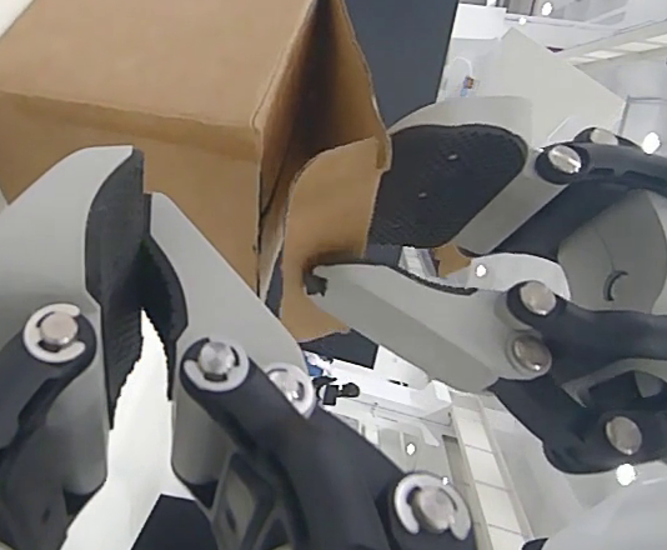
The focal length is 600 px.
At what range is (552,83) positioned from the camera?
1218 mm

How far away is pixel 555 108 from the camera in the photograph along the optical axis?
4.011 ft

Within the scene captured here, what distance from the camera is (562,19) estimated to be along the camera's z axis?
9171 millimetres

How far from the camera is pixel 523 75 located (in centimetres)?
122.1
